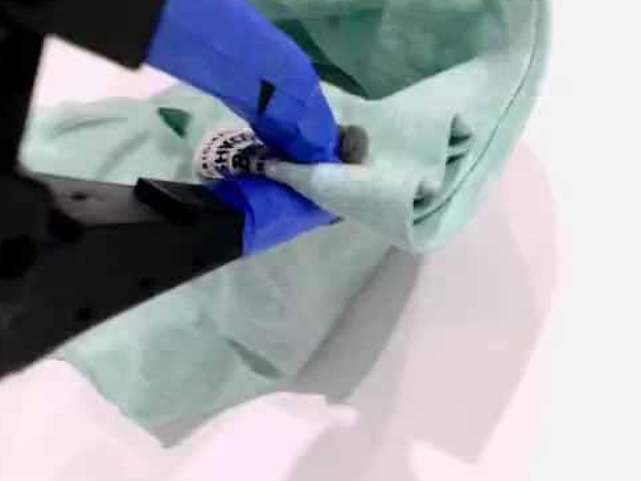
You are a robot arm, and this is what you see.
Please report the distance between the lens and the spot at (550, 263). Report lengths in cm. Roughly 15.6 centimeters.
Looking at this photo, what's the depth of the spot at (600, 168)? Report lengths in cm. Roughly 16.1 centimeters.
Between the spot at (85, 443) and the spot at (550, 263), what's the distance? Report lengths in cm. Roughly 16.0 centimeters.
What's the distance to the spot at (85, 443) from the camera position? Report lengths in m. Roughly 0.202 meters.
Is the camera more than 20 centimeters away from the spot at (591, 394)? Nope.
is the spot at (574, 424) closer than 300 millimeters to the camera Yep.
